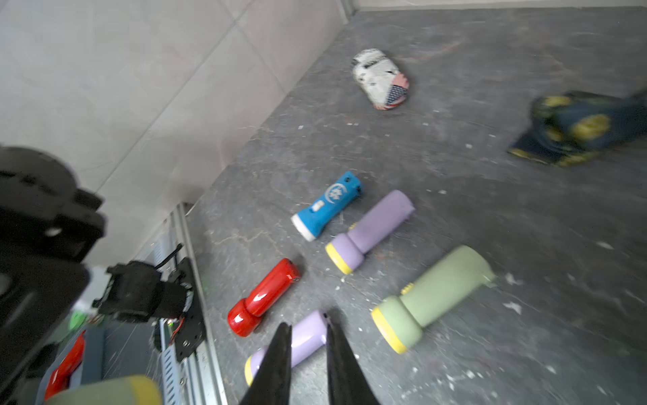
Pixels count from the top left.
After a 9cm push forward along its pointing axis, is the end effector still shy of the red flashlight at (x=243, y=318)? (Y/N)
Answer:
Y.
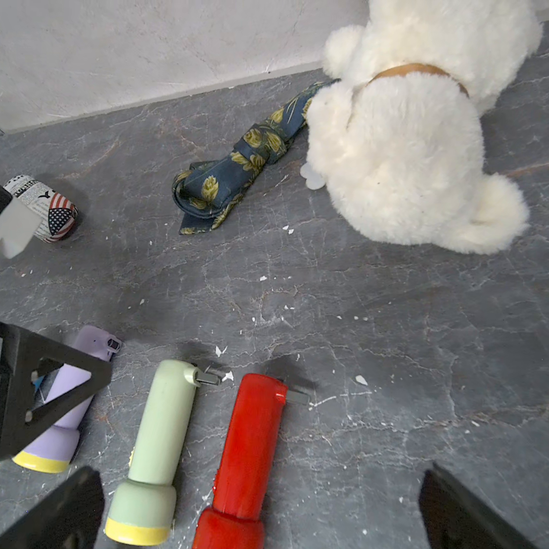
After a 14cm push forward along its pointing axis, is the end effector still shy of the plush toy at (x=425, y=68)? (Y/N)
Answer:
Y.
